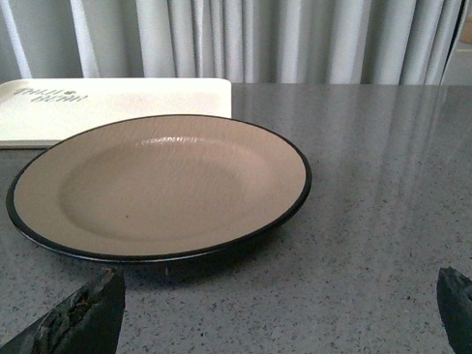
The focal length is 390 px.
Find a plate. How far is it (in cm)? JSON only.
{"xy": [147, 190], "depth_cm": 33.2}
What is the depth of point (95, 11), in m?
0.643
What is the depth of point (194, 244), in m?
0.228
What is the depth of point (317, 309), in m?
0.240
